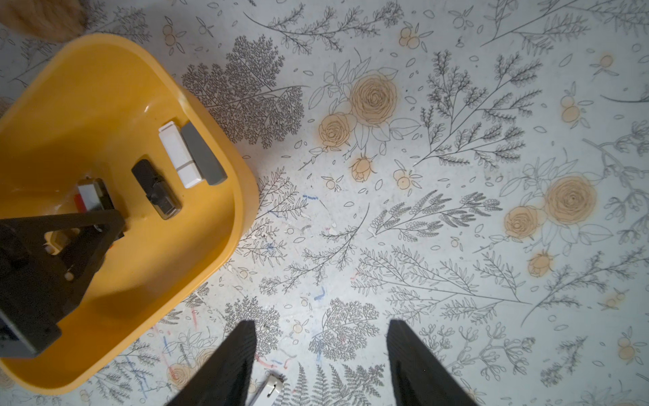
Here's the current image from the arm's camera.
Q: Is the separation between the whitish usb flash drive @ (183, 162) and the tool tip below 0.078 metres? Format: JSON
A: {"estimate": false}
